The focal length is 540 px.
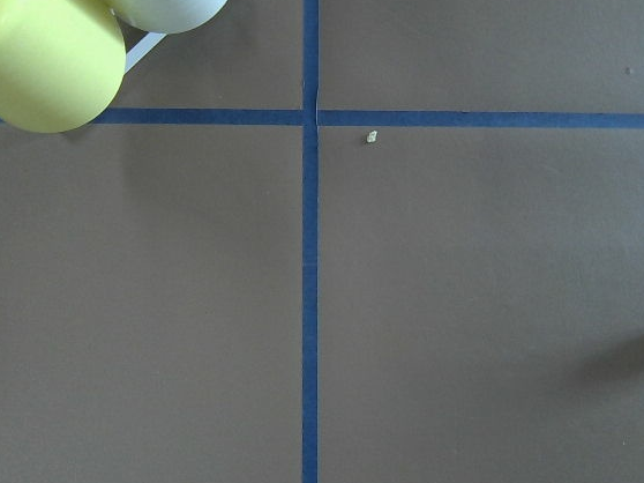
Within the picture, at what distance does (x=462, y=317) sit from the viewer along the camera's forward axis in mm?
342

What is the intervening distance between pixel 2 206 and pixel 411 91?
26.7cm

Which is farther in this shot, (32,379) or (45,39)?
(32,379)

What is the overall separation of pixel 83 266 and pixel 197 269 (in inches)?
2.81

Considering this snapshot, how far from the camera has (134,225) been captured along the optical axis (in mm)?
339

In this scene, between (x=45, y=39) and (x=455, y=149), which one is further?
(x=455, y=149)

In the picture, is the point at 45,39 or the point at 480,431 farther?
the point at 480,431

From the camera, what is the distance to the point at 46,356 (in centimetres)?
33.6

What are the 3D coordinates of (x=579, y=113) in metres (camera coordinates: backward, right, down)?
(-0.345, 0.166, -0.082)

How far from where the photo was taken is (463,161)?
344mm

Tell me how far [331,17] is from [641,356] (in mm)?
295

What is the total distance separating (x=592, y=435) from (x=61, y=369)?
1.121 ft

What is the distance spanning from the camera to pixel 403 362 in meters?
0.341

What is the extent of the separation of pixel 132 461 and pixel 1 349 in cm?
10.8

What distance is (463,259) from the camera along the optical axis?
1.124 ft

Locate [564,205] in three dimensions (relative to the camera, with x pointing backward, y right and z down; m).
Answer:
(-0.345, 0.156, -0.023)

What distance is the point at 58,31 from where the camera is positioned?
8.25 inches

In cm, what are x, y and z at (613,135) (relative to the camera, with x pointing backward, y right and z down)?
(-34.6, 18.8, -6.8)

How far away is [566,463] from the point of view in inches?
13.47

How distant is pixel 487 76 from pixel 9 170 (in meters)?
0.307

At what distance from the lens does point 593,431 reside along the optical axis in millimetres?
343
